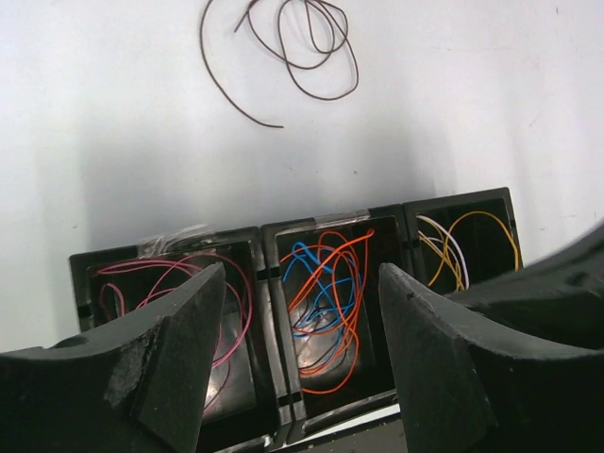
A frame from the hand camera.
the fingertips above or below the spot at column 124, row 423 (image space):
above
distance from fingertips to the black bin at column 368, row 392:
22.3 centimetres
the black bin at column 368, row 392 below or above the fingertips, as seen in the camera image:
below
